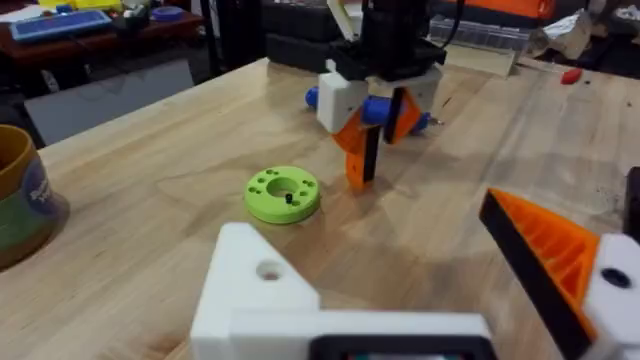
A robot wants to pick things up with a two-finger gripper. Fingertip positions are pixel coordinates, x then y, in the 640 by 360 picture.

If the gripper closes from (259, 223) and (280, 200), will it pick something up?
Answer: Yes

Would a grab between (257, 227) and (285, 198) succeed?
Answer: Yes

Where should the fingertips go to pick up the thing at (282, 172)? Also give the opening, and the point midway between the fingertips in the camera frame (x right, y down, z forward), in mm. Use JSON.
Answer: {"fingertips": [[280, 195], [286, 232]], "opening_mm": 62, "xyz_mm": [-38, 34, 414]}

